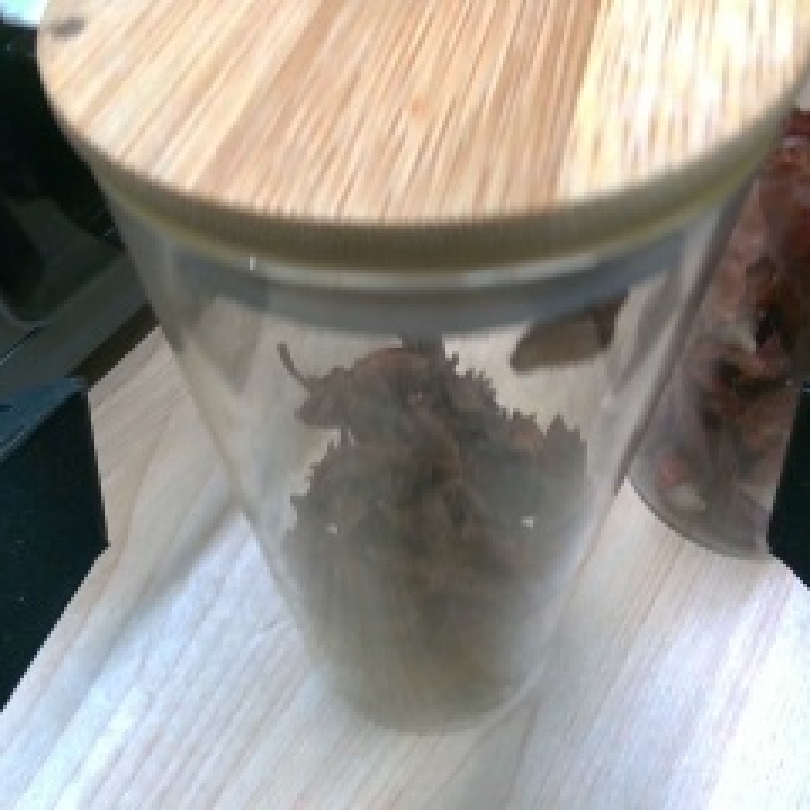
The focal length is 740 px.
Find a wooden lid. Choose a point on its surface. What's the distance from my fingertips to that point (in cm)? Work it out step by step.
Where the fingertips would meet: pixel (437, 454), depth ≈ 11.4 cm
Wooden lid: pixel (393, 133), depth ≈ 5.2 cm
Forward = object depth - fingertip depth = 5.2 - 11.4 = -6.2 cm
Right of the fingertips ≈ -0.8 cm
Down from the fingertips ≈ -2.7 cm
Straight-line distance = √(forward² + right² + down²) = √((-6.2)² + (-0.8)² + (-2.7)²) = 6.8 cm
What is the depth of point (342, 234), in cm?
4.8
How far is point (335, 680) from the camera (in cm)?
16.5
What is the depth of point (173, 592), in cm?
19.8
